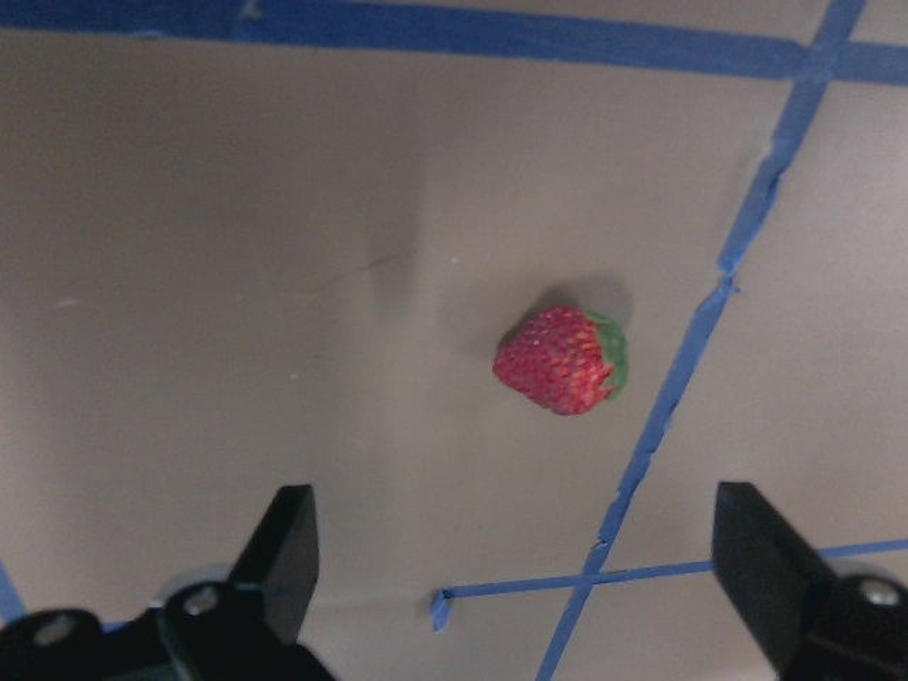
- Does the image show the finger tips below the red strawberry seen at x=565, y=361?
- Yes.
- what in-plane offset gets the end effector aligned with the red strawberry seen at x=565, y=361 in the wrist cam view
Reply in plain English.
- It needs 0.6in to the right and 1.1in up.
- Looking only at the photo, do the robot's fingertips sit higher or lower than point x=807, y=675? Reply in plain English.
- In the photo, the robot's fingertips appear higher than point x=807, y=675.
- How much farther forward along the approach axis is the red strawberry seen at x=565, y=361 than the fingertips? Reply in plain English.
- The red strawberry seen at x=565, y=361: 1.2in.
